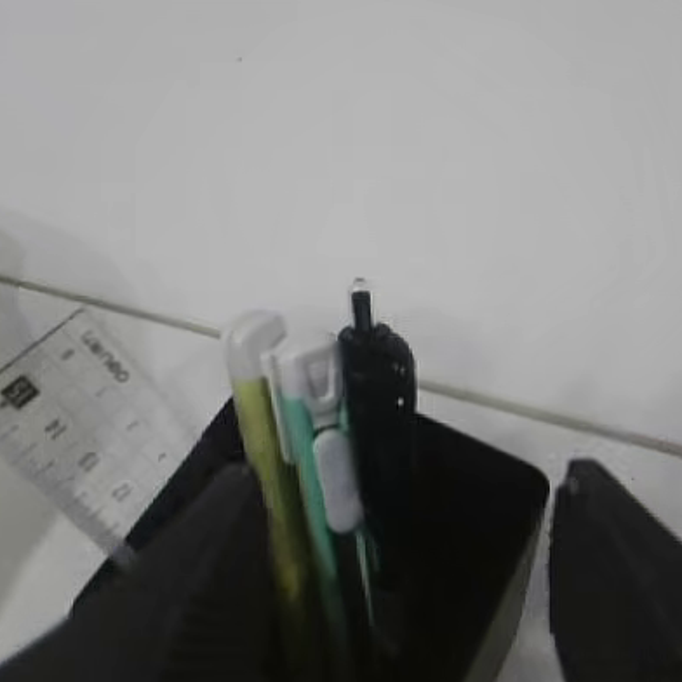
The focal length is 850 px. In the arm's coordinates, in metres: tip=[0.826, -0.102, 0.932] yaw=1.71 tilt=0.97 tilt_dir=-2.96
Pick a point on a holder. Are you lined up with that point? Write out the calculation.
Holder: at (463, 618)
Spot straight below the gripper: (421, 609)
Offset right in the picture ≈ 0.010 m
Offset up in the picture ≈ -0.003 m
Picture right, in the arm's axes = (cos(yaw), sin(yaw)) = (cos(1.71), sin(1.71)) = (-0.139, 0.990)
Picture up, in the arm's axes = (-sin(yaw), cos(yaw)) = (-0.990, -0.139)
Move = offset right × picture right + offset up × picture up = 0.010 × (-0.139, 0.990) + (-0.003) × (-0.990, -0.139) = (0.002, 0.010) m
New position = tip + move = (0.826, -0.102) + (0.002, 0.010) = (0.828, -0.092) m
Length of the move = √(0.002² + 0.010²) = 0.010 m
Lined up (within 0.02 m)? 0.010 < 0.02, so yes
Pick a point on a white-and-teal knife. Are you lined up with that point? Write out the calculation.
White-and-teal knife: at (317, 444)
Spot straight below the gripper: (421, 609)
Offset right in the picture ≈ -0.021 m
Offset up in the picture ≈ 0.030 m
Picture right, in the arm's axes = (cos(yaw), sin(yaw)) = (cos(1.71), sin(1.71)) = (-0.139, 0.990)
Picture up, in the arm's axes = (-sin(yaw), cos(yaw)) = (-0.990, -0.139)
Move = offset right × picture right + offset up × picture up = -0.021 × (-0.139, 0.990) + 0.030 × (-0.990, -0.139) = (-0.027, -0.025) m
New position = tip + move = (0.826, -0.102) + (-0.027, -0.025) = (0.799, -0.127) m
Length of the move = √((-0.027)² + (-0.025)²) = 0.037 m
Lined up (within 0.02 m)? 0.037 ≥ 0.02, so no
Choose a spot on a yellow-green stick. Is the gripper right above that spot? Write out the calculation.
Yellow-green stick: at (260, 444)
Spot straight below the gripper: (421, 609)
Offset right in the picture ≈ -0.035 m
Offset up in the picture ≈ 0.032 m
Picture right, in the arm's axes = (cos(yaw), sin(yaw)) = (cos(1.71), sin(1.71)) = (-0.139, 0.990)
Picture up, in the arm's axes = (-sin(yaw), cos(yaw)) = (-0.990, -0.139)
Move = offset right × picture right + offset up × picture up = -0.035 × (-0.139, 0.990) + 0.032 × (-0.990, -0.139) = (-0.027, -0.039) m
New position = tip + move = (0.826, -0.102) + (-0.027, -0.039) = (0.799, -0.141) m
Length of the move = √((-0.027)² + (-0.039)²) = 0.047 m
Lined up (within 0.02 m)? 0.047 ≥ 0.02, so no
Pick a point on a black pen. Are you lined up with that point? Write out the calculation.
Black pen: at (380, 394)
Spot straight below the gripper: (421, 609)
Offset right in the picture ≈ -0.007 m
Offset up in the picture ≈ 0.037 m
Picture right, in the arm's axes = (cos(yaw), sin(yaw)) = (cos(1.71), sin(1.71)) = (-0.139, 0.990)
Picture up, in the arm's axes = (-sin(yaw), cos(yaw)) = (-0.990, -0.139)
Move = offset right × picture right + offset up × picture up = -0.007 × (-0.139, 0.990) + 0.037 × (-0.990, -0.139) = (-0.036, -0.012) m
New position = tip + move = (0.826, -0.102) + (-0.036, -0.012) = (0.790, -0.114) m
Length of the move = √((-0.036)² + (-0.012)²) = 0.038 m
Lined up (within 0.02 m)? 0.038 ≥ 0.02, so no
